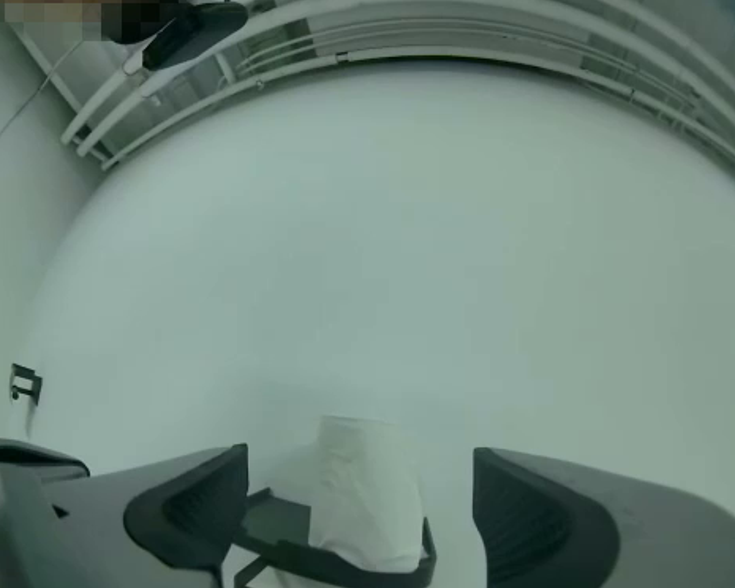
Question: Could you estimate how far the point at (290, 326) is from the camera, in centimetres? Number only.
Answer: 30.8

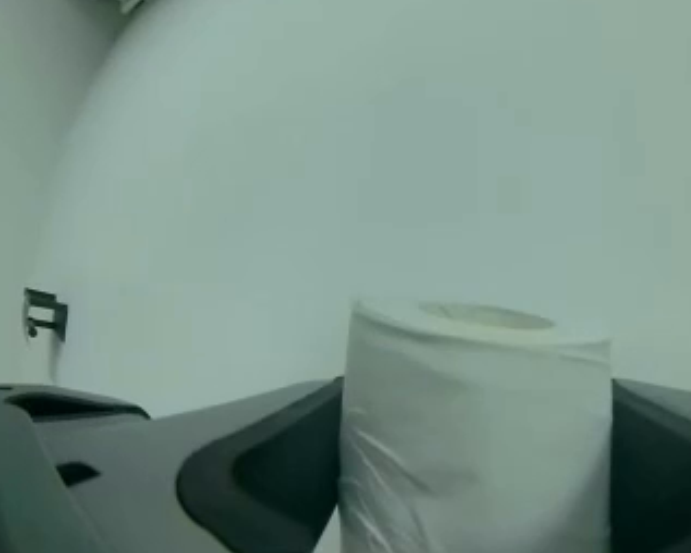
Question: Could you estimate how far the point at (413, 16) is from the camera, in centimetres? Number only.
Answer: 37.7

